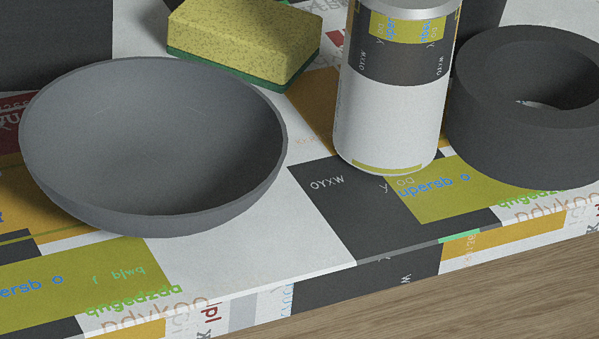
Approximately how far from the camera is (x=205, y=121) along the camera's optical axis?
1011mm

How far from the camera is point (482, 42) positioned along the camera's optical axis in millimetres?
1047

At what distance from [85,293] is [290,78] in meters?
0.237

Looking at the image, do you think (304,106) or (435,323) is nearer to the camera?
(304,106)

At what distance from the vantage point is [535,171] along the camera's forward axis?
100.1 centimetres

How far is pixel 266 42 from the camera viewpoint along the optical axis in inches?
41.66

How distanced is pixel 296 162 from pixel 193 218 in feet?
0.431

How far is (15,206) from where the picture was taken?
0.956 metres

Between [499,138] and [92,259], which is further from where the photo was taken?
[499,138]

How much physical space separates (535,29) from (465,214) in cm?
15.2

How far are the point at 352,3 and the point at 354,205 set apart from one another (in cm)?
12.2

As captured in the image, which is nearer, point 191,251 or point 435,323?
point 191,251

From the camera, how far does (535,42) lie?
1.055 metres

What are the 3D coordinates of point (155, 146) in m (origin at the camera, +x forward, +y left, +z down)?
(1.005, 0.089, -0.014)

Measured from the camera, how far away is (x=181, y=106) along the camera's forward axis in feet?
3.332

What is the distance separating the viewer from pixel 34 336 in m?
0.874

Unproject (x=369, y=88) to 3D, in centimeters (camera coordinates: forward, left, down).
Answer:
(96.8, -4.2, -4.8)
